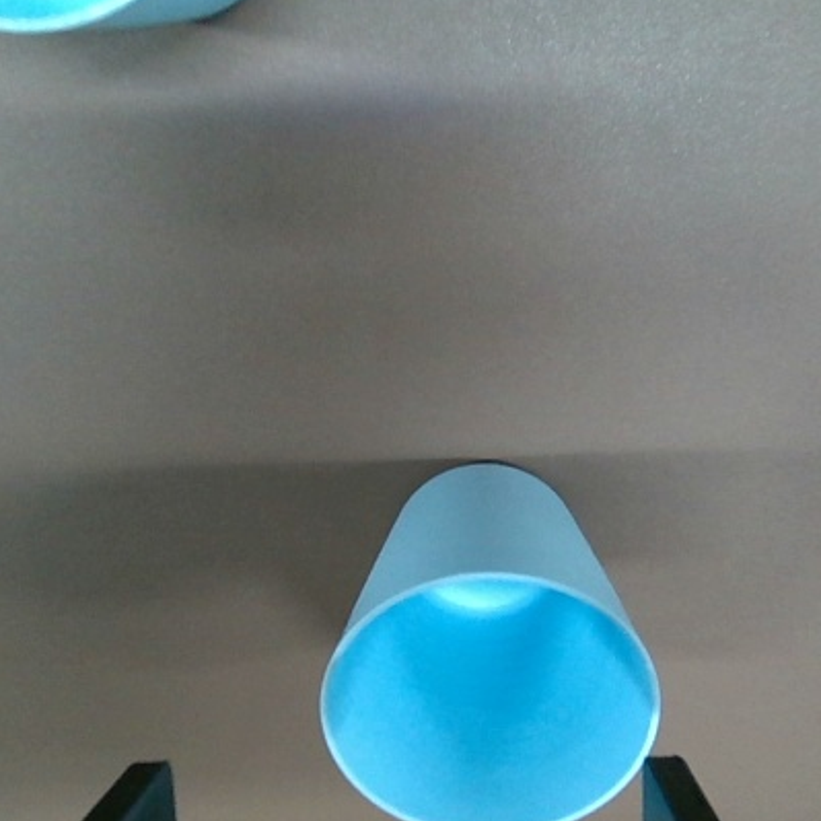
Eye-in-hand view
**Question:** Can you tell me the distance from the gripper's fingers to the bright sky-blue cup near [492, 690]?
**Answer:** Approximately 7.7 cm.

